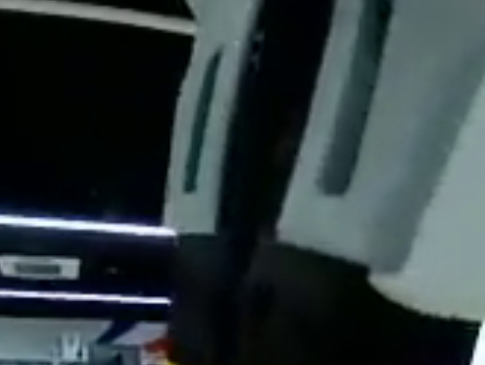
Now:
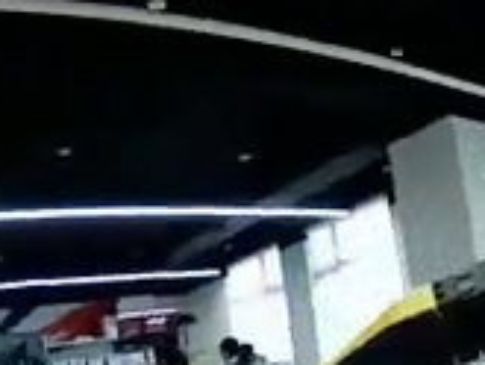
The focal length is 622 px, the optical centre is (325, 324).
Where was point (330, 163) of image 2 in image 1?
hidden
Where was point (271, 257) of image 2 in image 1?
hidden
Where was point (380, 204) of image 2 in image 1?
out of view
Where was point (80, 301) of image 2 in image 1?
hidden
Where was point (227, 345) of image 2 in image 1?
out of view
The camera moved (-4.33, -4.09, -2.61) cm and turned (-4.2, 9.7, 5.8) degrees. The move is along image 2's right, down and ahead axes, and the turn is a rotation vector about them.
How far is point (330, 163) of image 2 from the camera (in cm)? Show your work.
In image 1: hidden, so can't triangulate
Depth by eye ≈ 516.3 cm
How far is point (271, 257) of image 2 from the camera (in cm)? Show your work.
In image 1: hidden, so can't triangulate
Depth by eye ≈ 570.0 cm
